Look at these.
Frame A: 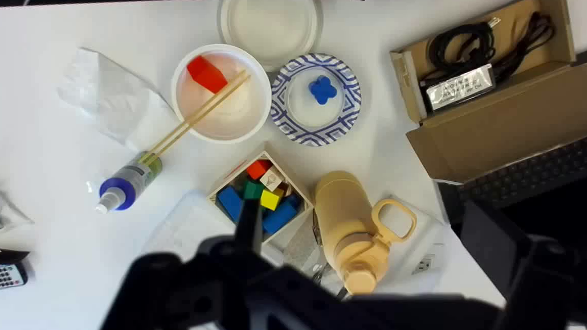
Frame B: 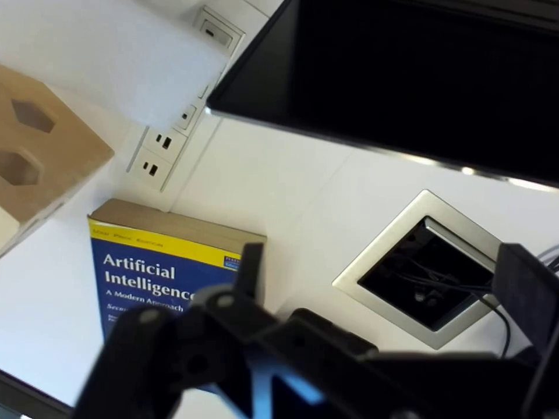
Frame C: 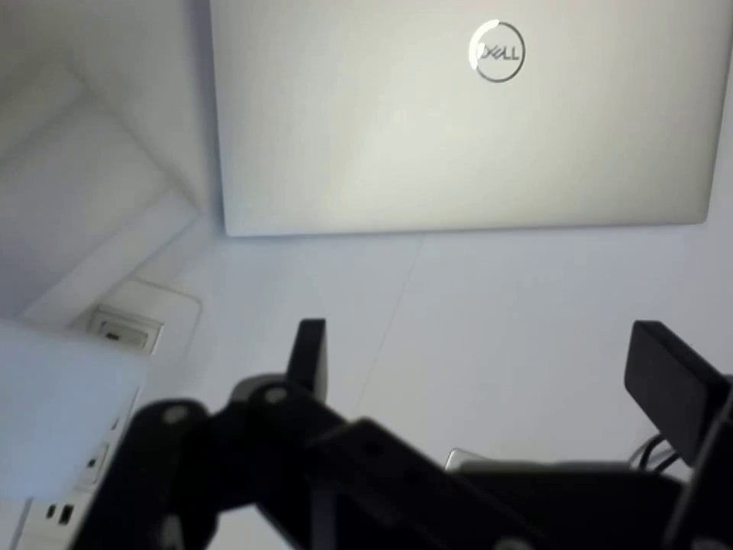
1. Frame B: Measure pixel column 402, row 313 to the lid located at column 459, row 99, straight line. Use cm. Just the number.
33.4
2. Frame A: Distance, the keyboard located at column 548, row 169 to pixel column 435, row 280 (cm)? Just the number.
29.0
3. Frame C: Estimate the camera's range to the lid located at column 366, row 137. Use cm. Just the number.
35.2
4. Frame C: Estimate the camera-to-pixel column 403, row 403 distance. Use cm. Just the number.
39.0
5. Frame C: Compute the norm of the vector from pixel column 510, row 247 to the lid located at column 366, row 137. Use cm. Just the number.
12.6
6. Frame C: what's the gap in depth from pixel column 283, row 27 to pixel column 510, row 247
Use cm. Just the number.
5.6
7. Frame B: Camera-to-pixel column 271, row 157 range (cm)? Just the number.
42.0
